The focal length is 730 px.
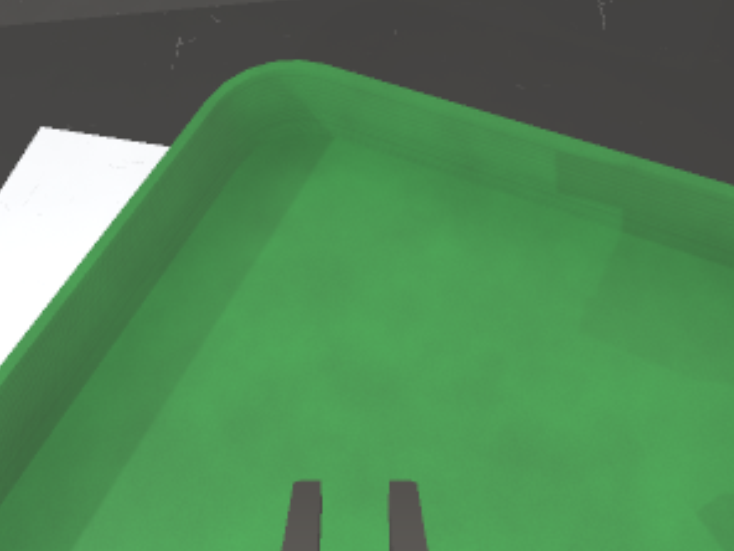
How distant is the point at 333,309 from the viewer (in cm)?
26.0

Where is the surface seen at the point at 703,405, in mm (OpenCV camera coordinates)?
(105, 40, 233)

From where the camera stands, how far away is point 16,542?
0.231 meters

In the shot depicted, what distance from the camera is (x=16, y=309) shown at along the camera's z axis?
275mm

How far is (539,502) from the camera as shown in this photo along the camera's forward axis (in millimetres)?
224

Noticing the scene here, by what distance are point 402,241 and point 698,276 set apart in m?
0.103

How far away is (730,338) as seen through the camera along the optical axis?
0.795 feet

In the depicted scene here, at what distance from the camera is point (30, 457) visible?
0.795 ft

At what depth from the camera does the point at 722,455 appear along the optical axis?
22.5 centimetres

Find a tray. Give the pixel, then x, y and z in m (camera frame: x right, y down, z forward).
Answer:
[464, 343], at (0.033, 0.022, 0.250)

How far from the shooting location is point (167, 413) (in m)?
0.247

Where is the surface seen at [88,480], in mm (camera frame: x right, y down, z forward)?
(-88, 63, 239)
